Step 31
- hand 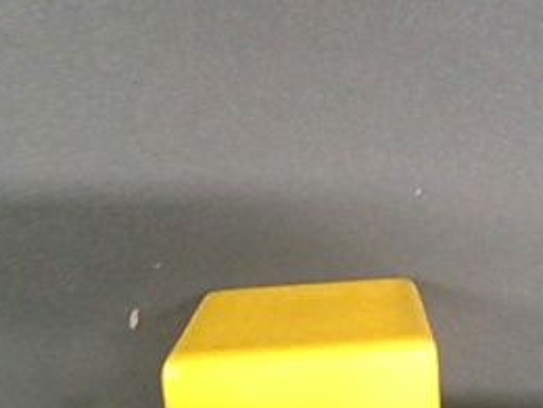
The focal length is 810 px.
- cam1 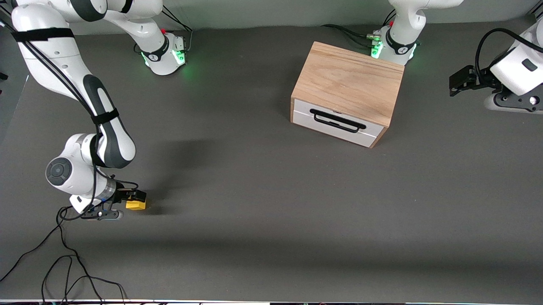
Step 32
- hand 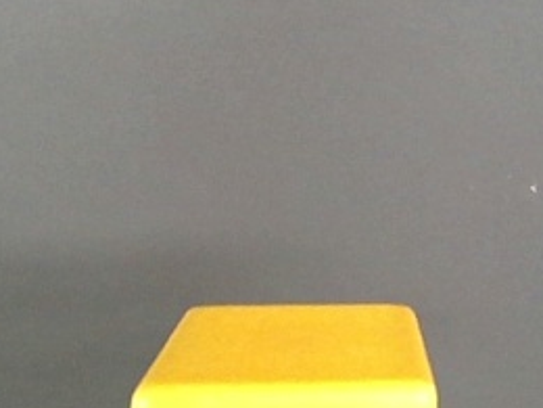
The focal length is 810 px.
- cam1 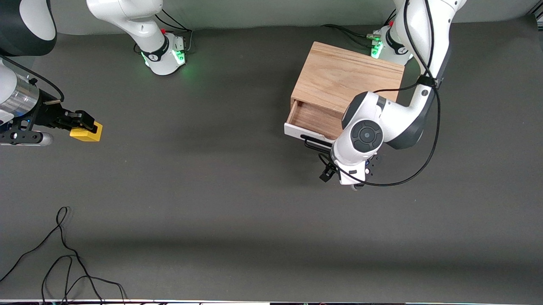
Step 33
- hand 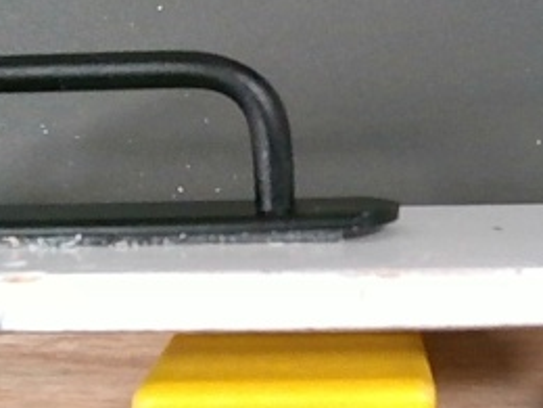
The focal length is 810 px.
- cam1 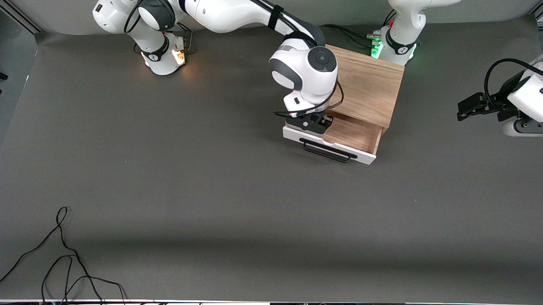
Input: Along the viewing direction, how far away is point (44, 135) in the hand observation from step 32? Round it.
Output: 22 inches
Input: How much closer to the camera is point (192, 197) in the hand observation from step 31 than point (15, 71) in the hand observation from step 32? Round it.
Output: 14 inches
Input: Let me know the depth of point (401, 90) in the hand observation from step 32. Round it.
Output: 20 inches
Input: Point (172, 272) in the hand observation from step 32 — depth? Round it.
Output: 22 inches
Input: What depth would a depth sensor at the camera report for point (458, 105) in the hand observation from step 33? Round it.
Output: 12 inches
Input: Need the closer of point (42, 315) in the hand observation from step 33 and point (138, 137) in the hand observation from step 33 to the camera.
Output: Point (42, 315) in the hand observation from step 33
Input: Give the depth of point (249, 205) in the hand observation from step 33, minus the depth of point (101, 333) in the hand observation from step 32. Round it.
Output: -16 inches
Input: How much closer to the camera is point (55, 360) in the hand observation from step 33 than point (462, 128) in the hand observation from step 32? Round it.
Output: 13 inches
